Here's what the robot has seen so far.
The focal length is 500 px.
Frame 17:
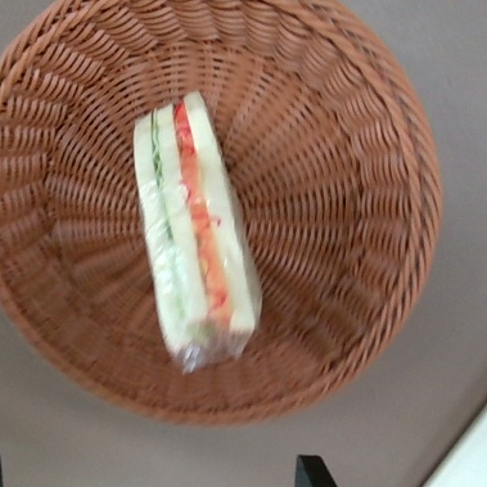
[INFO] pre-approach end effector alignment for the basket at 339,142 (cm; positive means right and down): (10.8, -12.7)
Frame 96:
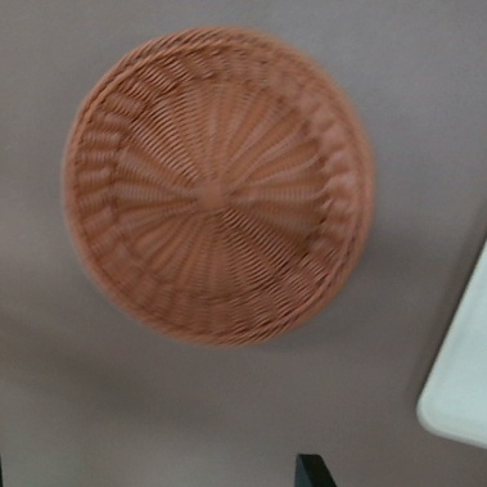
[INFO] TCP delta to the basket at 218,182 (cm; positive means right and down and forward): (4.4, -11.4, 36.1)
